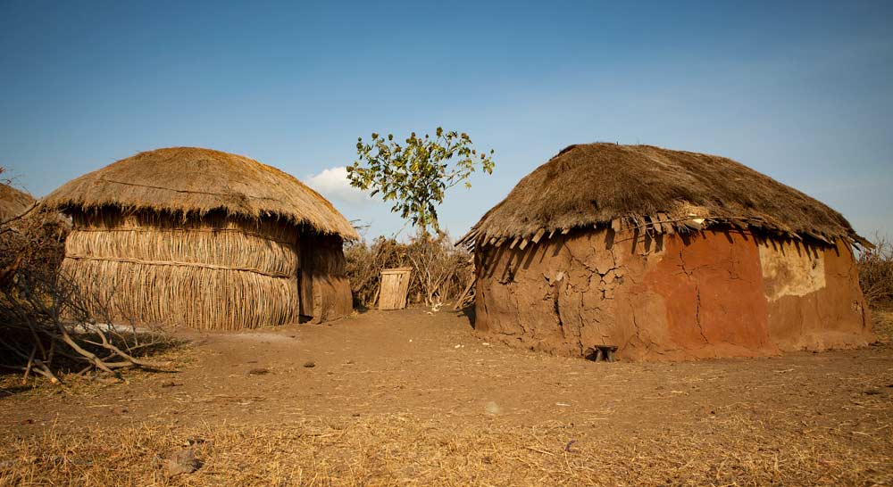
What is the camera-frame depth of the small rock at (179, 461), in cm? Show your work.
Edge pixels: (162, 466), (200, 459)
Actual size across the view ≈ 24.0 cm
Size in the image = √((200 - 162)² + (466 - 459)²) = 39 px
Focal length ≈ 560 px
Distance = focal length × actual size / size in the image = 560 × 24.0 / 39 = 344.6 cm
